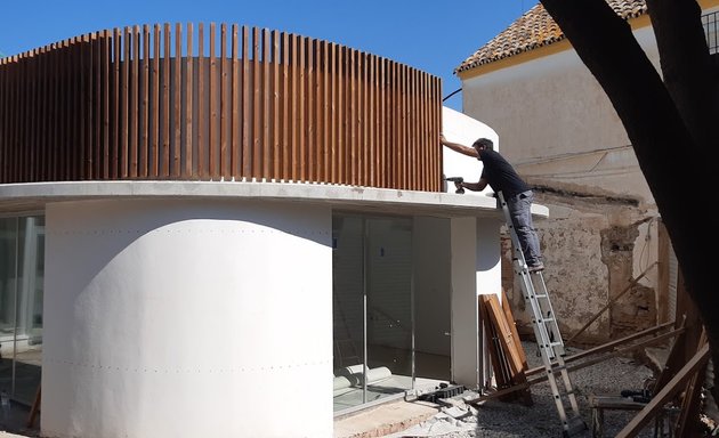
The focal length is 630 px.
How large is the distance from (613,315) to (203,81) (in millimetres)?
11001

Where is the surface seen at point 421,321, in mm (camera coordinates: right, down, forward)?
(1184, 1945, 11930)

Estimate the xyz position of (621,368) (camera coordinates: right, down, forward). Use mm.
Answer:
(5153, 2953, 12328)

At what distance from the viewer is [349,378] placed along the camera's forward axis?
8469 mm

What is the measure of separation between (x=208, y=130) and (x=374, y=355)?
4.00 meters

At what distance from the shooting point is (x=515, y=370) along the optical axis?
8883mm

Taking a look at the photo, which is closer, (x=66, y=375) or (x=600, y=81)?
(x=600, y=81)

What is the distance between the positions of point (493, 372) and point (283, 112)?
17.3 ft

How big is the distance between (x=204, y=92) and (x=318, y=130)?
1.36 m

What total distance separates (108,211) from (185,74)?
1699 mm

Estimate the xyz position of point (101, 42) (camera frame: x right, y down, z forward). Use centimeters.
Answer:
(-286, -195, 693)

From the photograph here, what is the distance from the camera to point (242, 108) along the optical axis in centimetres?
692

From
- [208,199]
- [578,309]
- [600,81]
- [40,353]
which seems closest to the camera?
[600,81]

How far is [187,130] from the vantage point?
22.1 feet

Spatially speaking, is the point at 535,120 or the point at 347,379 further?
the point at 535,120

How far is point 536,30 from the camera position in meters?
17.0

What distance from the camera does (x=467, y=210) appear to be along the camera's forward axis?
28.6 ft

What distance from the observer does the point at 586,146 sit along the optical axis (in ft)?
48.5

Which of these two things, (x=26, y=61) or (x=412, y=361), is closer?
(x=26, y=61)

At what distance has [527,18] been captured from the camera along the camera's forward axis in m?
18.6

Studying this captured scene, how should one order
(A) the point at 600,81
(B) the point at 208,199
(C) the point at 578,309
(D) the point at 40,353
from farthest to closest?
(C) the point at 578,309
(D) the point at 40,353
(B) the point at 208,199
(A) the point at 600,81

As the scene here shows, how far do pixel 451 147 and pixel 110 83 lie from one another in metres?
4.62

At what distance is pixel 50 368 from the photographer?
712cm
